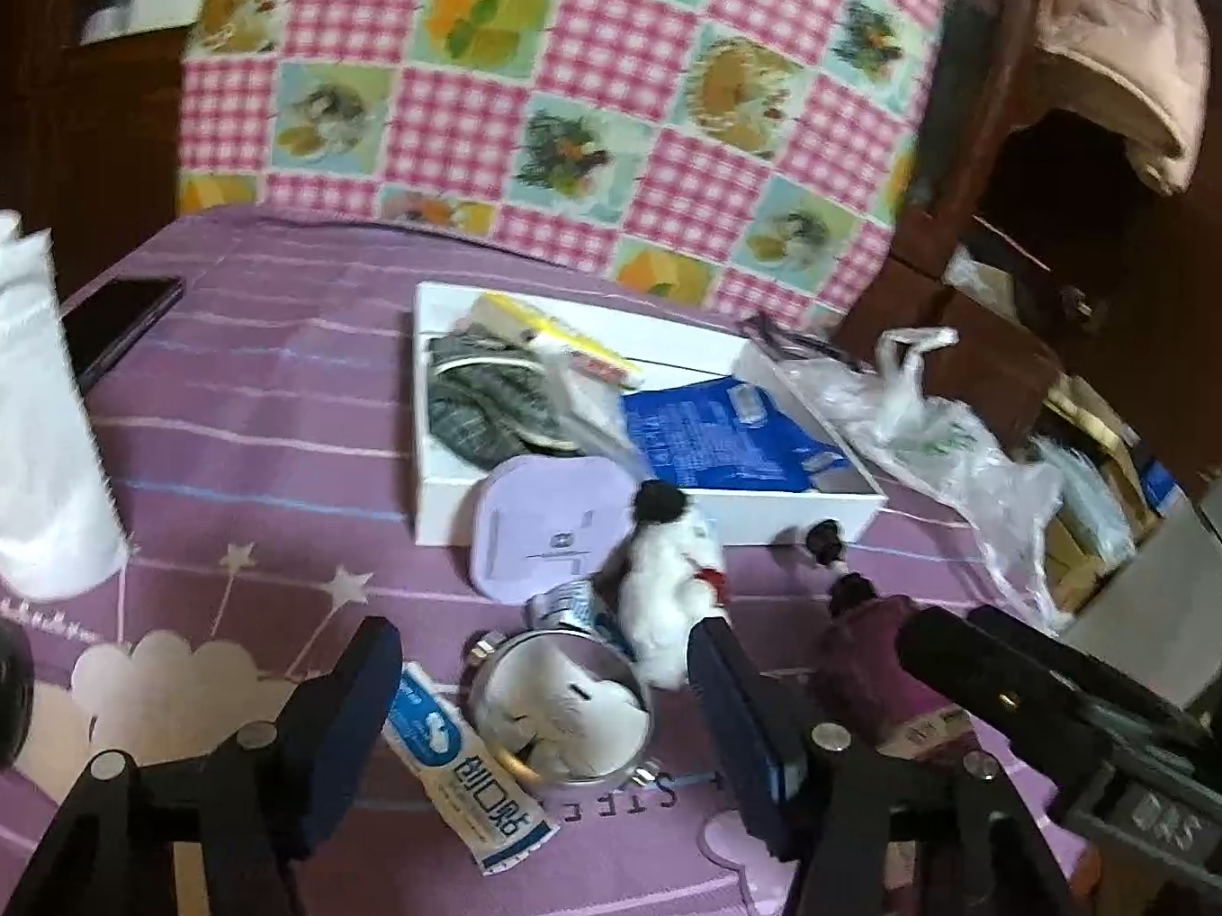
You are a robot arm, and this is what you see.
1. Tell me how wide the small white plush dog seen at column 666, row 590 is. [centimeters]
3.7cm or so.
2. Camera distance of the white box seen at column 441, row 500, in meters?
It's about 0.216m away.
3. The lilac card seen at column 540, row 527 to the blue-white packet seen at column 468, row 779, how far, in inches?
roughly 3.7in
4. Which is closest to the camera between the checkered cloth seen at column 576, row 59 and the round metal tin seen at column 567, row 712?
Pretty sure it's the round metal tin.
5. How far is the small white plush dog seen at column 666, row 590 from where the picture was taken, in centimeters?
I'd estimate 18.1cm.
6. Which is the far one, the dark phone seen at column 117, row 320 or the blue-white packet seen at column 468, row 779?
That would be the dark phone.
